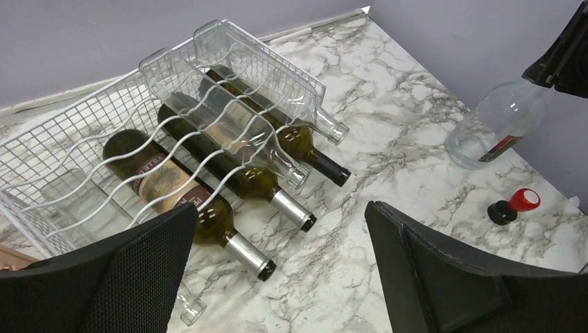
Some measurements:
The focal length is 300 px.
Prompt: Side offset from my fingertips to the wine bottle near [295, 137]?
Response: 7 mm to the right.

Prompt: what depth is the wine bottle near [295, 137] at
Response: 473 mm.

